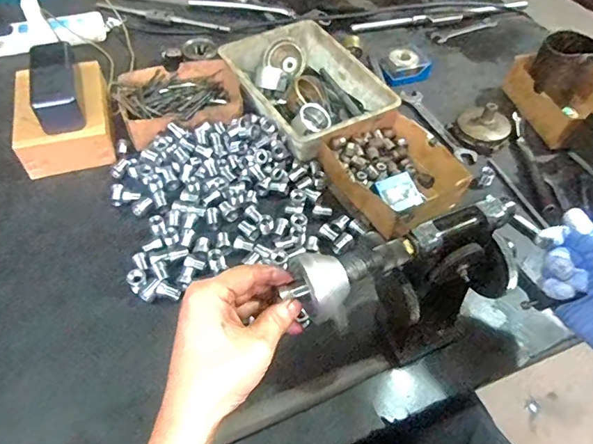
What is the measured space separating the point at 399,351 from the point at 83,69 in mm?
585

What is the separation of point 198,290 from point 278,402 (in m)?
0.213

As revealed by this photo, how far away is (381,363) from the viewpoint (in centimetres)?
47.6

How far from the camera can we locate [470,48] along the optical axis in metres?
0.876

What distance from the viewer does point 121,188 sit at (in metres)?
0.599

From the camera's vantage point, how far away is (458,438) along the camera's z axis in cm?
53.1

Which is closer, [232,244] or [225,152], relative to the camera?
[232,244]

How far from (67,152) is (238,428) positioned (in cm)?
42.8

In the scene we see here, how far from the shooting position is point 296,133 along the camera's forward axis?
61.0 centimetres

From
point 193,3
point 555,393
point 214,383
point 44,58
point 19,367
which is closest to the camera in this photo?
point 214,383

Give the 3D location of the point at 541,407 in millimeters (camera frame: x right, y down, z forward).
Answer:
(555, 421, 1046)

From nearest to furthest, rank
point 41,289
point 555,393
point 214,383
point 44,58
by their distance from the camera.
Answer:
point 214,383 < point 41,289 < point 44,58 < point 555,393

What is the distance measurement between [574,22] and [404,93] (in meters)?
2.098

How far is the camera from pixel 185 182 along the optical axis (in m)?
0.610

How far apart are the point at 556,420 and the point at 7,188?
1.168 metres

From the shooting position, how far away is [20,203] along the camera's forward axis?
602 mm

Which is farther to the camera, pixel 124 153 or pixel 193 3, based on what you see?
pixel 193 3

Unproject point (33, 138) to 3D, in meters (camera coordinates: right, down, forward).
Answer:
(-0.348, -0.110, 0.595)

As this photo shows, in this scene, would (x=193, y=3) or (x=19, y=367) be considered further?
(x=193, y=3)

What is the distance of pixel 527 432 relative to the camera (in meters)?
1.032

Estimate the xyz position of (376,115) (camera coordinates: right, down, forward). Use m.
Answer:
(0.111, -0.149, 0.649)

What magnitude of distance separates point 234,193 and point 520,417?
885 millimetres

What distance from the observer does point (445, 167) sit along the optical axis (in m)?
0.621
